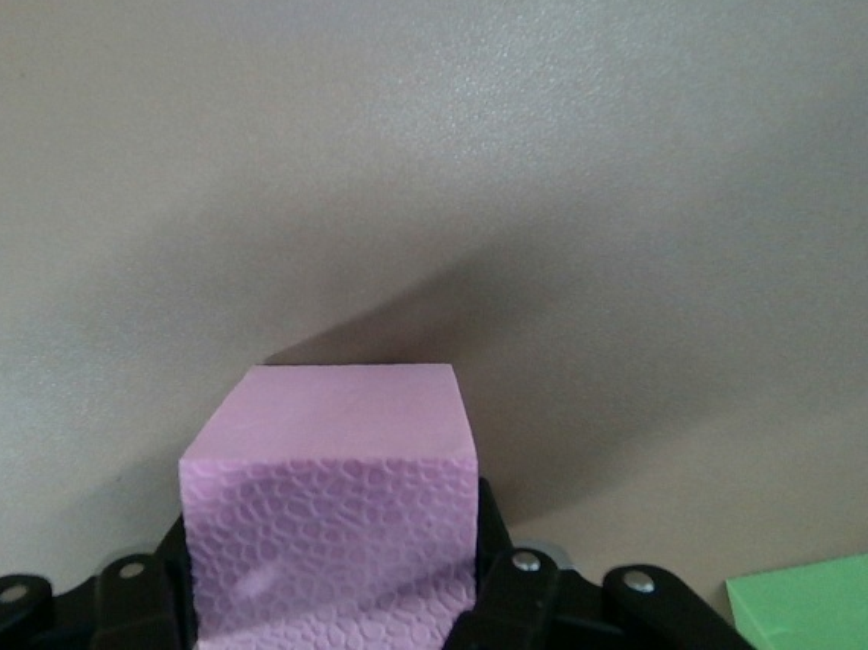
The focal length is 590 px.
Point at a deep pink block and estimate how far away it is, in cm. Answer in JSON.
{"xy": [331, 475], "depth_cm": 11.6}
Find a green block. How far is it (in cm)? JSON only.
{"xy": [801, 608], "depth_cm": 16.2}
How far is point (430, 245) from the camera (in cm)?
16.7
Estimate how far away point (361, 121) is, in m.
0.16
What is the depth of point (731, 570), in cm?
17.6
